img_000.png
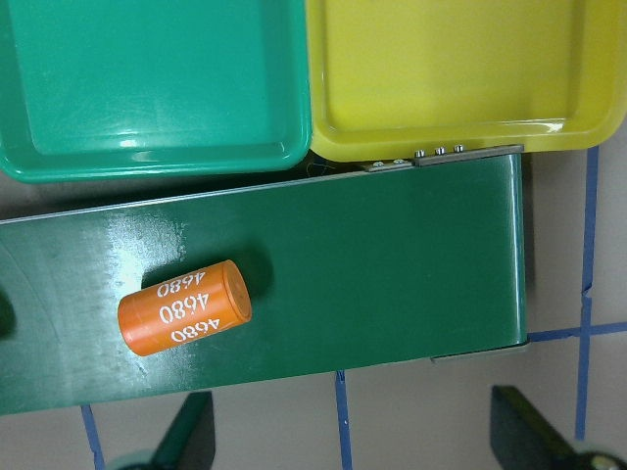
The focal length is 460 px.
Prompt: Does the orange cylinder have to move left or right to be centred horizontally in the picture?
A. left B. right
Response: B.

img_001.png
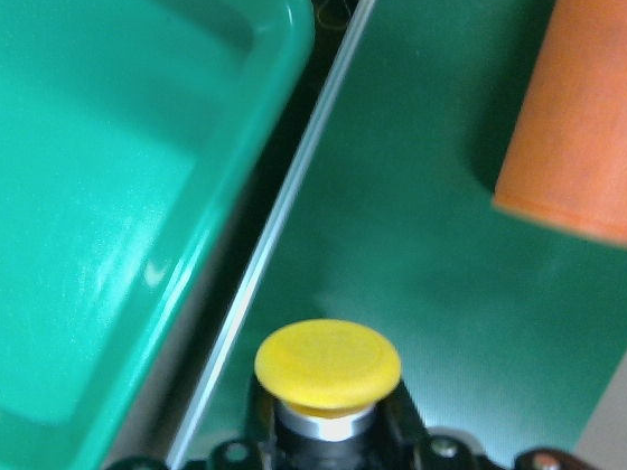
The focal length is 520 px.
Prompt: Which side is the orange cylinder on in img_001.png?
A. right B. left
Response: A.

